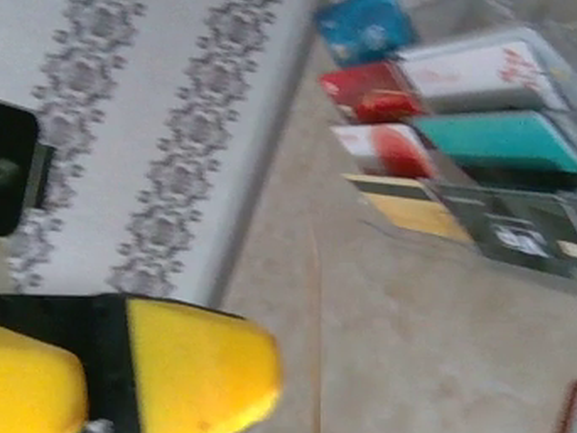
- camera depth of the point at 32,17: 663 millimeters
- closest between the point at 252,246 and the point at 442,283: the point at 442,283
- camera range to the point at 188,199: 734 millimeters
- the point at 545,37 to the point at 70,319 dist: 195 millimeters
- the point at 545,37 range from camera: 241 millimeters
